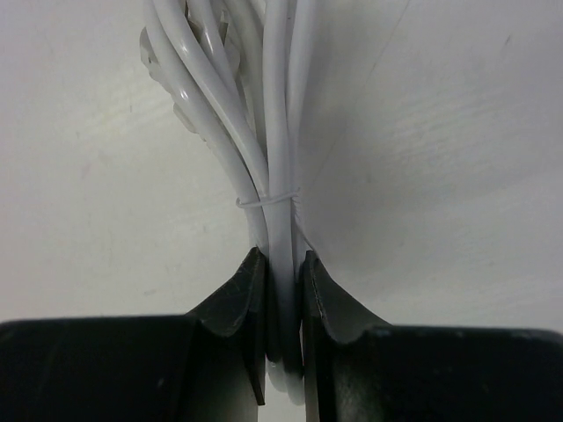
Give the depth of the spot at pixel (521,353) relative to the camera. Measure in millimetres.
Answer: Approximately 32 mm
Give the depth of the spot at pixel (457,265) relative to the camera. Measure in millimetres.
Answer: Approximately 174 mm
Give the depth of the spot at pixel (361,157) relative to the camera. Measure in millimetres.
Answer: Approximately 157 mm
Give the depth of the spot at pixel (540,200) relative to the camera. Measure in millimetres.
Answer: Approximately 153 mm
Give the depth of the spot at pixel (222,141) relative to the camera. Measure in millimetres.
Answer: Approximately 116 mm
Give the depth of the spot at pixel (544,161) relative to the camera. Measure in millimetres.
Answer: Approximately 145 mm
